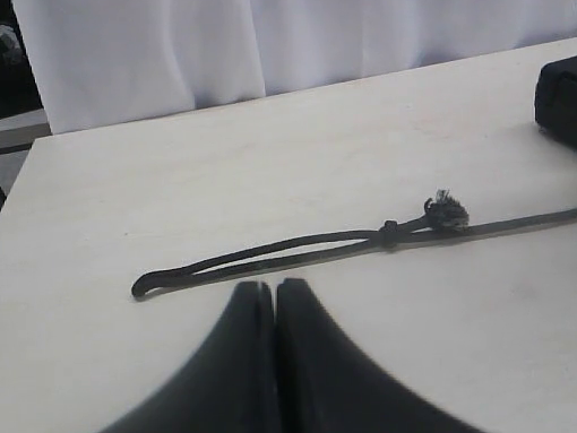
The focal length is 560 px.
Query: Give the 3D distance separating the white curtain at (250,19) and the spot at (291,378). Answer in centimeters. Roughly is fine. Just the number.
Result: 59
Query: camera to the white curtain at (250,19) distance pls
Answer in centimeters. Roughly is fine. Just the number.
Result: 62
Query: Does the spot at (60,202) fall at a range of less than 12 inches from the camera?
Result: no
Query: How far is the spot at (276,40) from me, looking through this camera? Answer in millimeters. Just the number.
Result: 644
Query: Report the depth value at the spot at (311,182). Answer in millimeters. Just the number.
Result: 512
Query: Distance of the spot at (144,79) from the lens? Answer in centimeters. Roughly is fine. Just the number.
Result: 65
